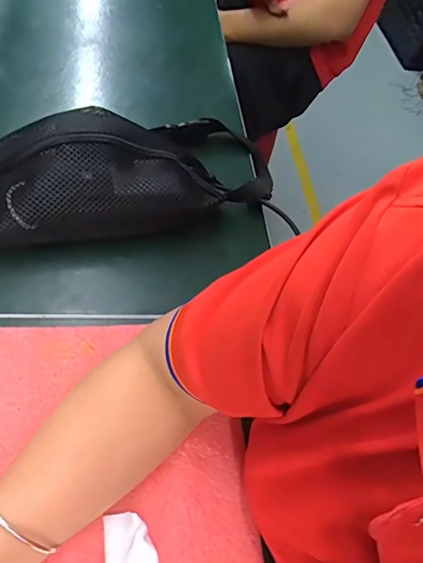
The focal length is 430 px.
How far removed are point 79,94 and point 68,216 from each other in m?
0.234

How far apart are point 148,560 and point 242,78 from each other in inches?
34.49

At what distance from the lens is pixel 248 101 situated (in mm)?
962

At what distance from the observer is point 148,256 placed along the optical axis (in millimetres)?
436

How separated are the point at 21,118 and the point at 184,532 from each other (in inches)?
18.82

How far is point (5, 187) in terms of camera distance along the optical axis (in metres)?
0.396

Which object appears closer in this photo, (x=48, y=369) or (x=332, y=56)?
(x=48, y=369)

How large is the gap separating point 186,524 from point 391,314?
0.801 ft

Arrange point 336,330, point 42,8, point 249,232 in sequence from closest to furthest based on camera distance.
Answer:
point 336,330 → point 249,232 → point 42,8

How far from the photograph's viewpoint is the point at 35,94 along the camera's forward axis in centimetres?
54.2

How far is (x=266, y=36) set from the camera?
90.4 centimetres

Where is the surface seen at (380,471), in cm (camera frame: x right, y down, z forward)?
(7.6, 8.7, 20.1)

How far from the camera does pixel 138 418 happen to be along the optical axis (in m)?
0.298

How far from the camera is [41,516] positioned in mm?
257

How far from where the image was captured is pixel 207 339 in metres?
0.257

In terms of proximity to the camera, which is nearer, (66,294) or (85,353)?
(85,353)

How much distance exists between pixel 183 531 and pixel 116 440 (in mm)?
95

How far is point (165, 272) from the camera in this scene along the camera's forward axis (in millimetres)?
443

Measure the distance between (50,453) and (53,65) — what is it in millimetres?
519

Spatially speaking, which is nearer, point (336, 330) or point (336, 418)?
point (336, 330)

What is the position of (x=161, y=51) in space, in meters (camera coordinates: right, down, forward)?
(-0.076, -0.329, 0.636)

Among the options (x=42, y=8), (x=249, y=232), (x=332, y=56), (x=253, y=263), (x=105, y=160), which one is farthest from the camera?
(x=332, y=56)

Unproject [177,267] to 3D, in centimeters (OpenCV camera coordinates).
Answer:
(-3.7, -1.3, 44.7)
